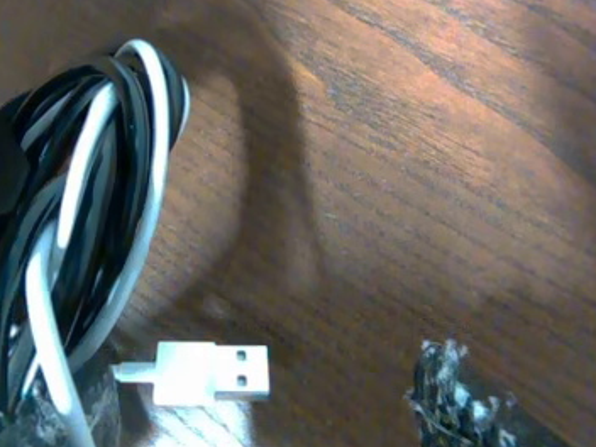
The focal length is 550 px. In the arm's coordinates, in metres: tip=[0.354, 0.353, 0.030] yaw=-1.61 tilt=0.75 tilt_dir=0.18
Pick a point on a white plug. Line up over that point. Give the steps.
White plug: at (210, 369)
Where the gripper would land: (281, 408)
Gap right in the image ≈ -0.014 m
Gap up in the image ≈ 0.008 m
Image right, in the arm's axes = (cos(yaw), sin(yaw)) = (cos(-1.61), sin(-1.61)) = (-0.039, -0.999)
Image up, in the arm's axes = (-sin(yaw), cos(yaw)) = (0.999, -0.039)
Move = gap right × image right + gap up × image up = -0.014 × (-0.039, -0.999) + 0.008 × (0.999, -0.039) = (0.009, 0.014) m
Goal = tip + move = (0.354, 0.353) + (0.009, 0.014) = (0.363, 0.367) m
Distance to move = √(0.009² + 0.014²) = 0.017 m
Already lined up (within 0.02 m)? 0.017 < 0.02, so yes
